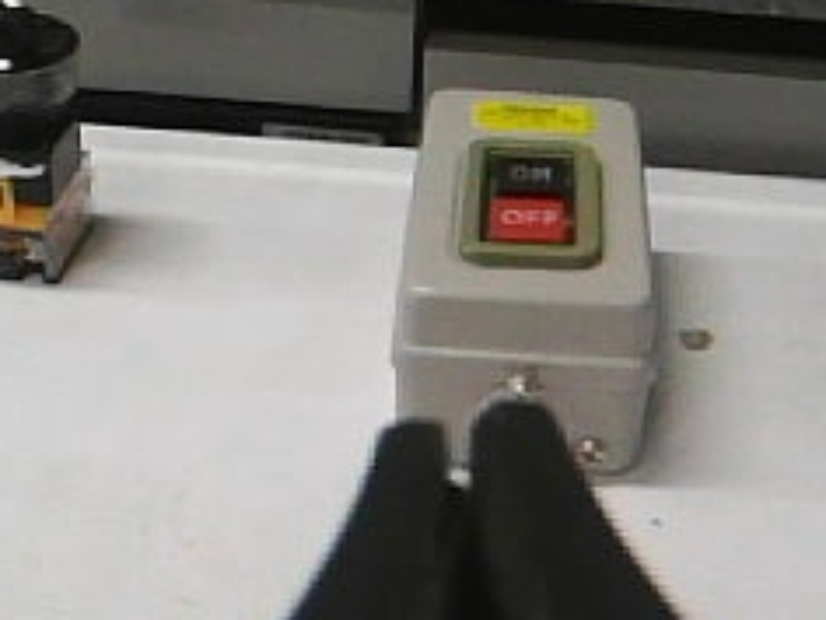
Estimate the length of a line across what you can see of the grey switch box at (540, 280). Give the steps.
Real size ~ 5.6 cm
Endpoints: (403, 270), (654, 289)
Size in the image = sqrt((654 - 403)**2 + (289 - 270)**2) = 252 px
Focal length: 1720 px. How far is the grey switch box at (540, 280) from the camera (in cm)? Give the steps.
Distance = focal length * real size / size in the image = 1720 * 5.6 / 252 = 38.2 cm
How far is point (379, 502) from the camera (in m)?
0.10
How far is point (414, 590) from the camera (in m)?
0.09
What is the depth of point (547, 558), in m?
0.09
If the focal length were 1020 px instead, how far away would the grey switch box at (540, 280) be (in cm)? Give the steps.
Distance = focal length * real size / size in the image = 1020 * 5.6 / 252 = 22.7 cm
